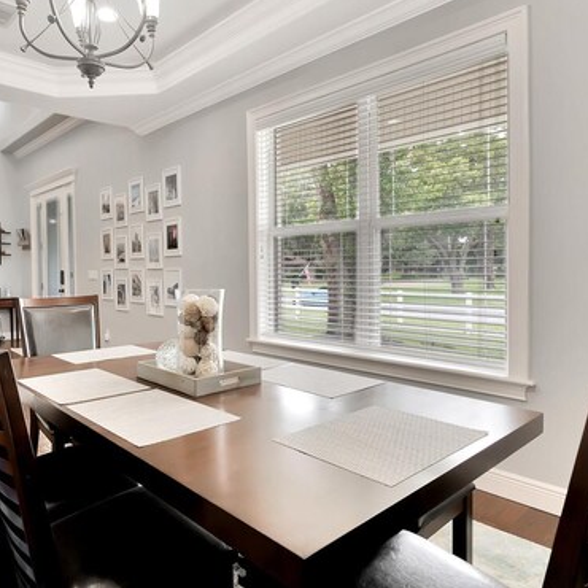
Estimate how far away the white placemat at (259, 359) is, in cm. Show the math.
Endpoints: (223, 351), (286, 364)
True size ≈ 26.6 cm
Size in the image = sqrt((286 - 223)^2 + (364 - 351)^2) = 64 px
Focal length ≈ 470 px
Distance from the camera = focal length * true size / size in the image = 470 * 26.6 / 64 = 195.3 cm
